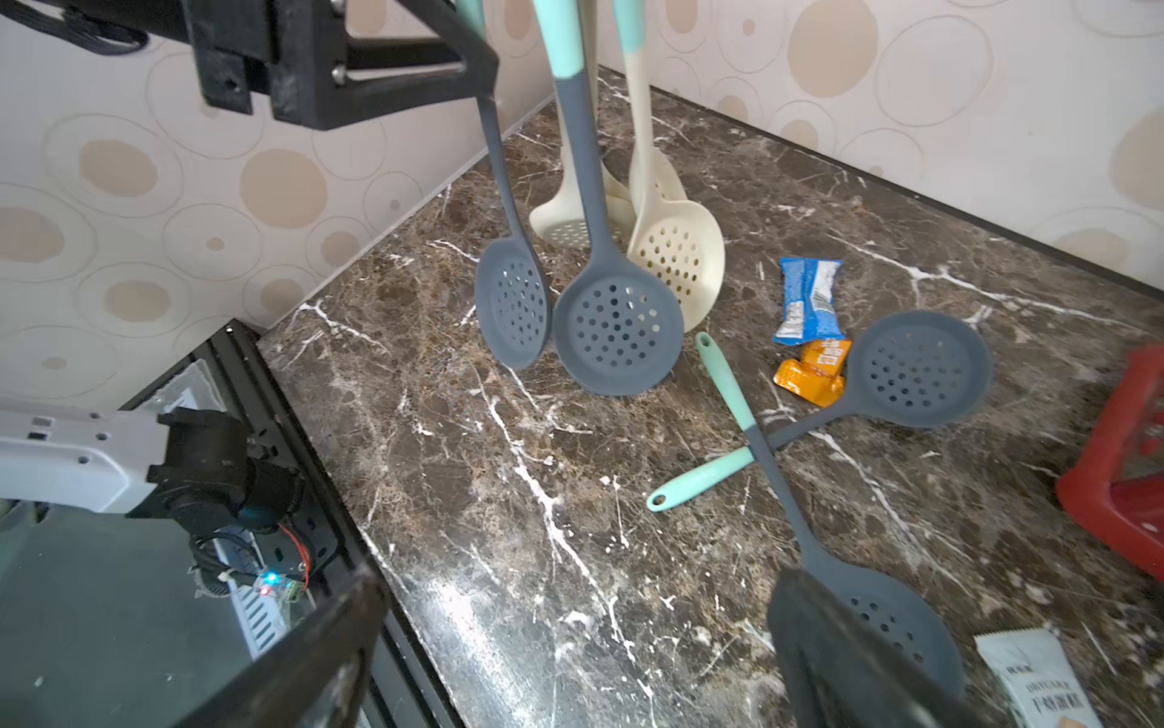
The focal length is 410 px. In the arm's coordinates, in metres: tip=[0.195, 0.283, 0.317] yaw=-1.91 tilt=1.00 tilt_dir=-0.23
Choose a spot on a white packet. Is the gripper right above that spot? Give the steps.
White packet: at (1032, 681)
Where the gripper would land: (642, 610)
Error right in the picture ~ 0.269 m
Error up in the picture ~ -0.040 m
Picture right, in the arm's axes = (cos(yaw), sin(yaw)) = (cos(-1.91), sin(-1.91)) = (-0.333, -0.943)
Picture up, in the arm's axes = (-sin(yaw), cos(yaw)) = (0.943, -0.333)
Move = error right * picture right + error up * picture up = 0.269 * (-0.333, -0.943) + (-0.040) * (0.943, -0.333) = (-0.127, -0.240) m
Target = tip + move = (0.195, 0.283) + (-0.127, -0.240) = (0.068, 0.043) m
Distance to move = sqrt((-0.127)**2 + (-0.240)**2) = 0.272 m
Lined up (within 0.02 m)? 0.272 >= 0.02, so no
